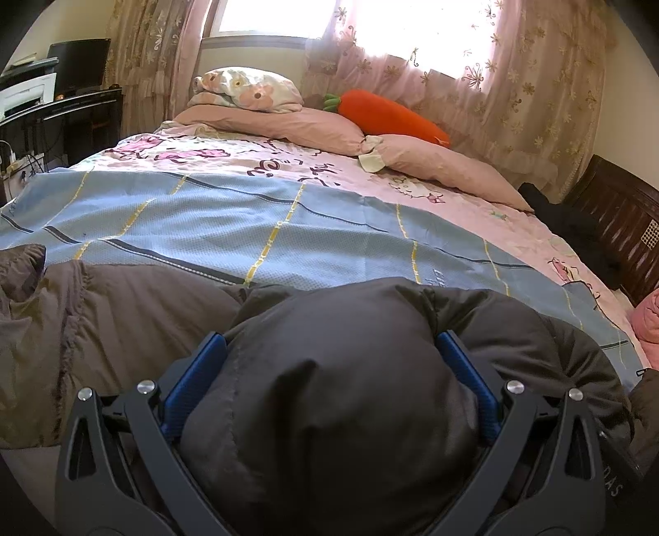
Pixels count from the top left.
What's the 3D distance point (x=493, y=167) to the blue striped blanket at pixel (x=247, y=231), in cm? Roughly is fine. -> 119 centimetres
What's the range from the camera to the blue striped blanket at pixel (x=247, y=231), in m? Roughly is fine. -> 0.23 metres
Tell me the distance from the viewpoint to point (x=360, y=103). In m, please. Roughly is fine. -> 0.80 metres
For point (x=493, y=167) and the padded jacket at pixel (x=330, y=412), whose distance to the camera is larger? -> Point (x=493, y=167)
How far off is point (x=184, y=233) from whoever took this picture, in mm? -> 202 millimetres
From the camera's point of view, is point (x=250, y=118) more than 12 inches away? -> Yep
